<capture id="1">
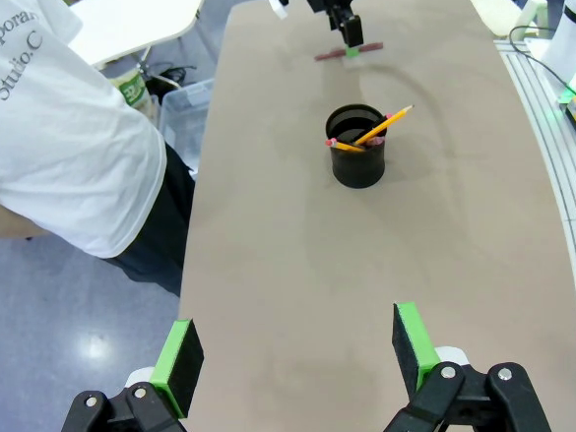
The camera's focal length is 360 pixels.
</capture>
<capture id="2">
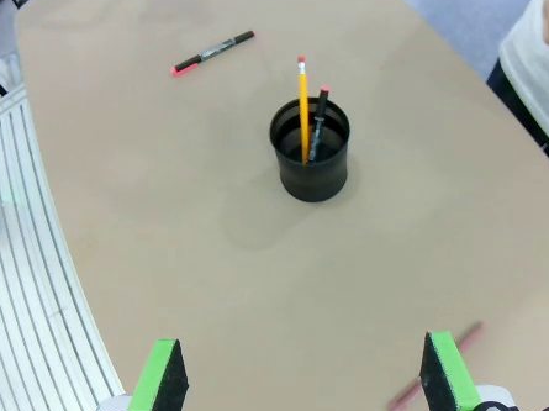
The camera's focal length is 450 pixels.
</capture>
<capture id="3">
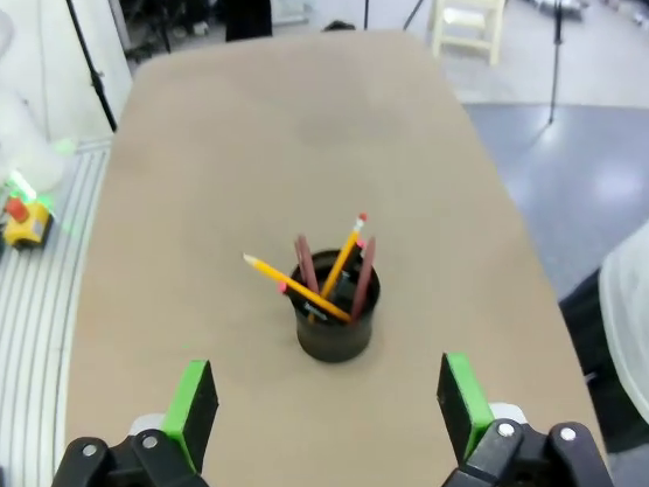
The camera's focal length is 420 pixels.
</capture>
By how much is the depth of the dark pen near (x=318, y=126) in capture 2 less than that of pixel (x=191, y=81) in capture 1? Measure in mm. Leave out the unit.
1696
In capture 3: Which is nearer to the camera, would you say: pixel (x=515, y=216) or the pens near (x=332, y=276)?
pens near (x=332, y=276)
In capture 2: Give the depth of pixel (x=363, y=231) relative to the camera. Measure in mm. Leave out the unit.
508
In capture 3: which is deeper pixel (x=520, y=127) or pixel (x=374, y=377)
pixel (x=520, y=127)
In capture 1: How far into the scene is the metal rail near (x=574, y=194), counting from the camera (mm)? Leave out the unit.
574
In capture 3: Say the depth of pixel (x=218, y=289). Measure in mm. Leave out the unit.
493
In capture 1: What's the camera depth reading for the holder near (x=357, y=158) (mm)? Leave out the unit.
467
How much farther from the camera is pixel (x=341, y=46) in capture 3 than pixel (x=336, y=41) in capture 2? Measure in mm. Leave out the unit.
188
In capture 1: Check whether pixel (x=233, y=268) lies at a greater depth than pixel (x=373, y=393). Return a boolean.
true
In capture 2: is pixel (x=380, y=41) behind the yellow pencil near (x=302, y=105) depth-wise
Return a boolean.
true
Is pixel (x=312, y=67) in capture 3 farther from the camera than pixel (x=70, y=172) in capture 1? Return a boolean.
true
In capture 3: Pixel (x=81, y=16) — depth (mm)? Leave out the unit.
1354
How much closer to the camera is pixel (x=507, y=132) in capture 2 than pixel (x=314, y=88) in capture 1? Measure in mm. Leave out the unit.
105
